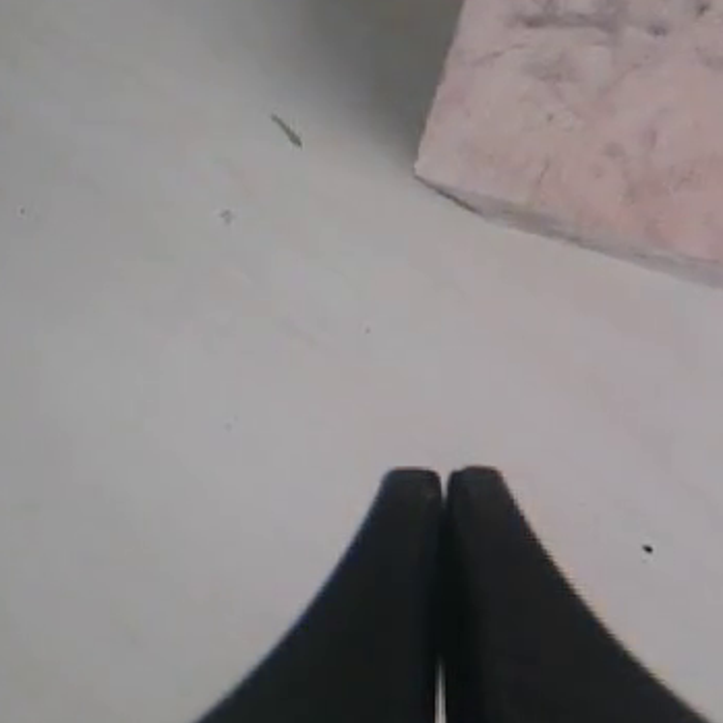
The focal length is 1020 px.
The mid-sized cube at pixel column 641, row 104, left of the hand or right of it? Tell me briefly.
Should be right.
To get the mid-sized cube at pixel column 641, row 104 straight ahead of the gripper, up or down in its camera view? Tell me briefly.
Up, in its own frame.
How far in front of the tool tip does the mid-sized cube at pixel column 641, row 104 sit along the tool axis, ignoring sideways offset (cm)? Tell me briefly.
Close to 9.7 cm.
